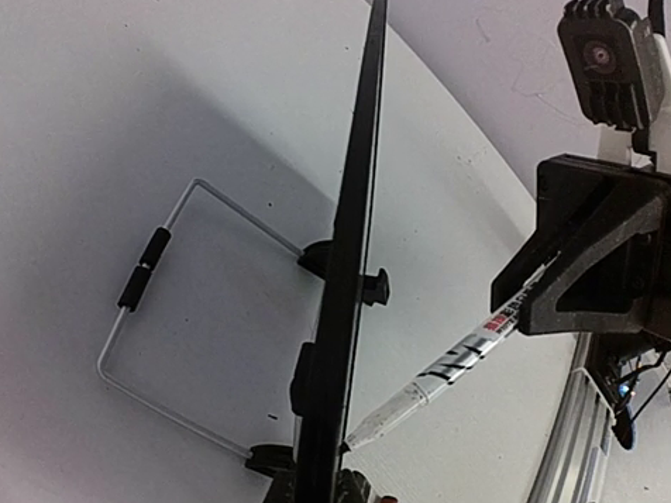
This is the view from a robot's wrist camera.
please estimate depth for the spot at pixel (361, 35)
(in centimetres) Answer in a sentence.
Along the camera's viewing axis, the spot at pixel (361, 35) is 66.8 cm out.
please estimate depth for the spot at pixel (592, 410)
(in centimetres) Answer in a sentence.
Measured from the camera, the spot at pixel (592, 410) is 50.4 cm away.
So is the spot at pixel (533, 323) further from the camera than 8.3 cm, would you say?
yes
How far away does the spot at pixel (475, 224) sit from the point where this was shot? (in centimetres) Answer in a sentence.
Relative to the camera, the spot at pixel (475, 224) sits at a depth of 56.4 cm.
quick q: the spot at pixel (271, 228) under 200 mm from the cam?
no
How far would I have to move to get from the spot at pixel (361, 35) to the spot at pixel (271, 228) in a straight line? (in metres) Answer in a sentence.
The 3D distance between the spot at pixel (361, 35) and the spot at pixel (271, 228) comes to 0.445 m.
